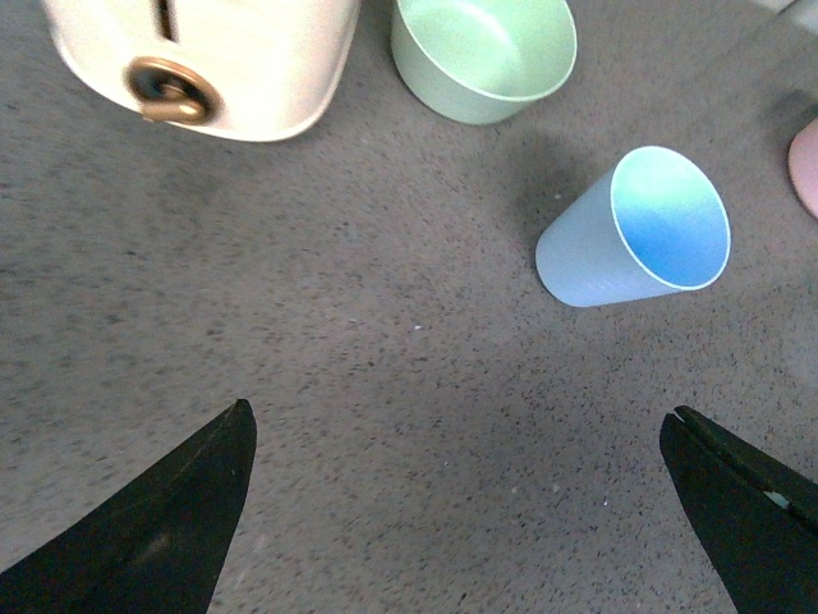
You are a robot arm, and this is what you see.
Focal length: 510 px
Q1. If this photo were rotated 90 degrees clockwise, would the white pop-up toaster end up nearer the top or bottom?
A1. top

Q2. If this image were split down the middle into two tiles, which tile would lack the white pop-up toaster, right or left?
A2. right

